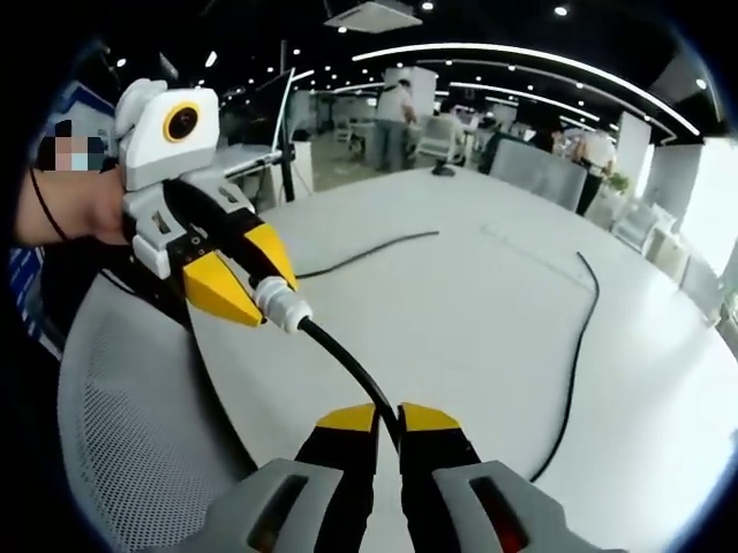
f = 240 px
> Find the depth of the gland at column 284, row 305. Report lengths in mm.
118 millimeters or so.
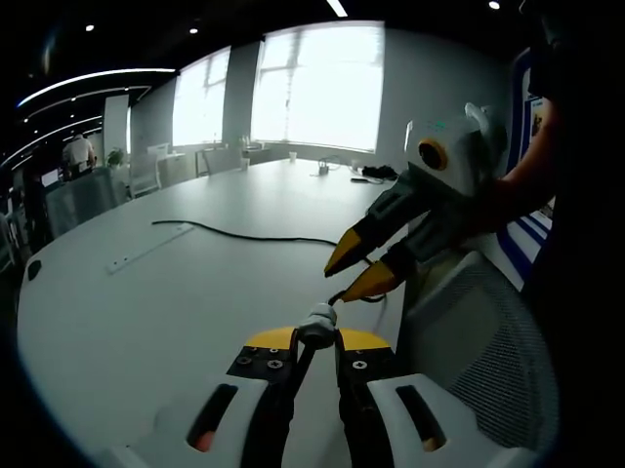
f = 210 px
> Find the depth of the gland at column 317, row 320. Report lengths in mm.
112 millimeters or so.
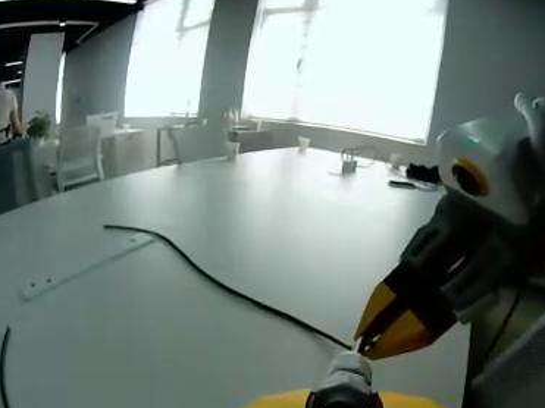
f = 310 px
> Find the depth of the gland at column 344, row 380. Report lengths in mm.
99 millimeters or so.
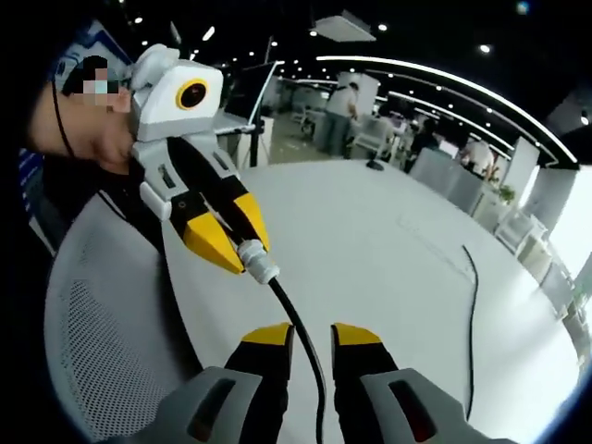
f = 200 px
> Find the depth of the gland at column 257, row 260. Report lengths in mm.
129 millimeters or so.
